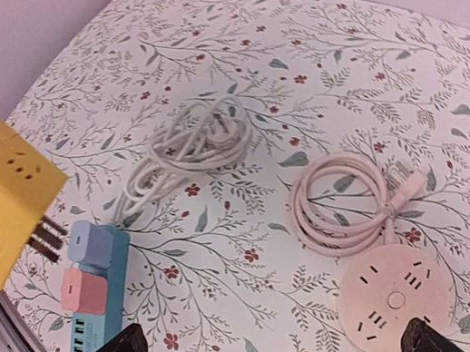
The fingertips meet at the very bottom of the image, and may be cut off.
what sideways move puts the gripper in line with the round socket at (395,298)?
4.1 inches right
what sideways move puts the gripper in line with the strip at (97,321)?
7.1 inches left
what sideways move puts the gripper in line with the cube at (6,203)?
4.6 inches left
what sideways move puts the gripper in line with the blue adapter at (90,241)?
6.9 inches left
How much approach distance remains between the fingertips and the round socket at (395,298)?
4.3 inches
